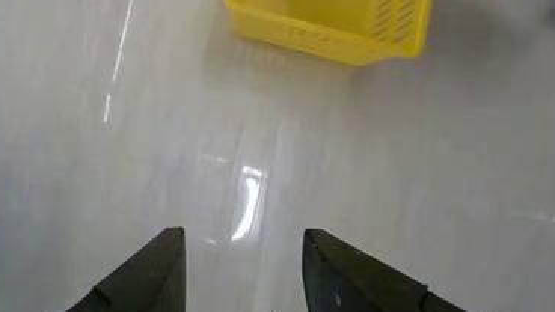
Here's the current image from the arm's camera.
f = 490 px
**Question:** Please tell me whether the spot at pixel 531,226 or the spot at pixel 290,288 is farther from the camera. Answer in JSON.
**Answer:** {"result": "spot at pixel 531,226"}

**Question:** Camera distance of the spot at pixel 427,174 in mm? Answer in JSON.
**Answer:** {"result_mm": 333}

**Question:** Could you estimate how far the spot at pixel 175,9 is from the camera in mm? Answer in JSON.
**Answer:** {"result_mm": 309}

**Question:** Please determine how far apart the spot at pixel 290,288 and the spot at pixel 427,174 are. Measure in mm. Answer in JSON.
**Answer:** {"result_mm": 117}

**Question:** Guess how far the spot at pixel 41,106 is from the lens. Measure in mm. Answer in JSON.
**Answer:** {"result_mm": 276}

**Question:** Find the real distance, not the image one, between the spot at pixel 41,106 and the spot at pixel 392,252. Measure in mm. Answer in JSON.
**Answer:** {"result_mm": 234}

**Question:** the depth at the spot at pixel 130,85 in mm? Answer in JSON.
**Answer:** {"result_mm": 293}

